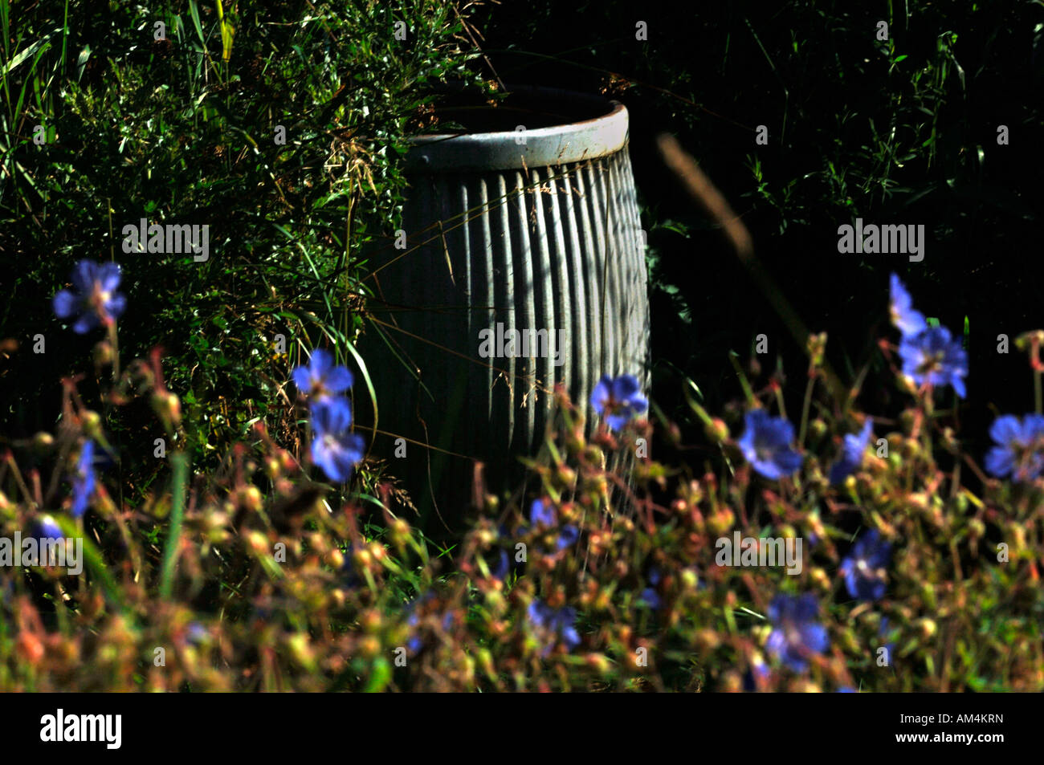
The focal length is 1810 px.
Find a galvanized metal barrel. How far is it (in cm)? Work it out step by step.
Pixel: (504, 278)
Endpoints: (426, 500), (577, 93)
Size in the image = sqrt((577 - 426)**2 + (500 - 93)**2) = 434 px
Physical size ~ 68.3 cm
Depth = focal length * physical size / size in the image = 1810 * 68.3 / 434 = 284.8 cm
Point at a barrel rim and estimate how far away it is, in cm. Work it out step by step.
Pixel: (533, 146)
Endpoints: (406, 160), (627, 124)
Size in the image = sqrt((627 - 406)**2 + (160 - 124)**2) = 224 px
Physical size ~ 34.8 cm
Depth = focal length * physical size / size in the image = 1810 * 34.8 / 224 = 281.2 cm
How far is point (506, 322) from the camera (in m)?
2.83
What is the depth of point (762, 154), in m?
3.45
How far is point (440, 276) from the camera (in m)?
2.81
